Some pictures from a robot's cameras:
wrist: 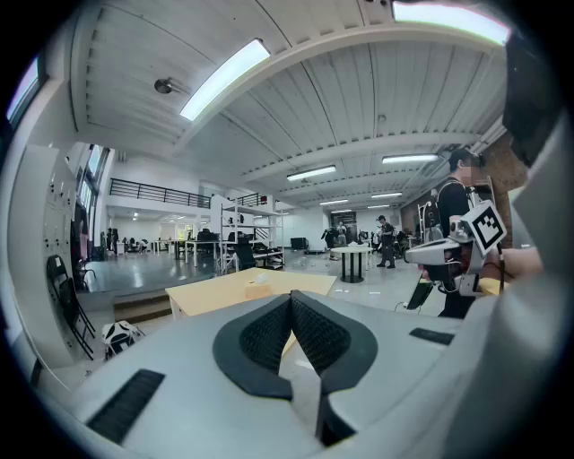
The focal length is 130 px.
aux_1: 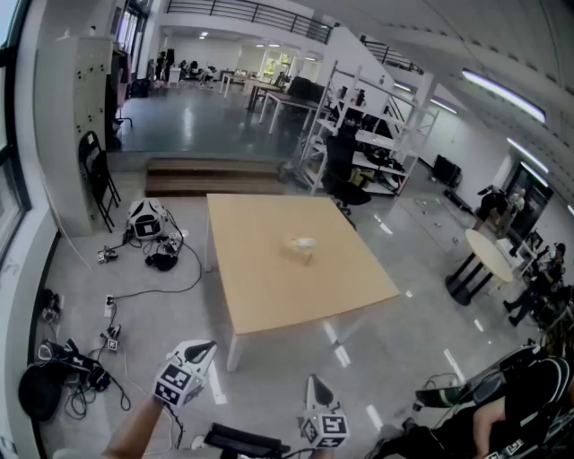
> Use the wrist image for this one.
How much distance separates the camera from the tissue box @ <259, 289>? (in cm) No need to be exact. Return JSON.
{"value_cm": 78}
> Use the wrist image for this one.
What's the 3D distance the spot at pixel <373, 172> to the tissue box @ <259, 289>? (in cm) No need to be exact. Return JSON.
{"value_cm": 432}
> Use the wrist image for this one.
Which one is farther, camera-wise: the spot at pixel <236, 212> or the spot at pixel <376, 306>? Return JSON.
{"value": "spot at pixel <236, 212>"}
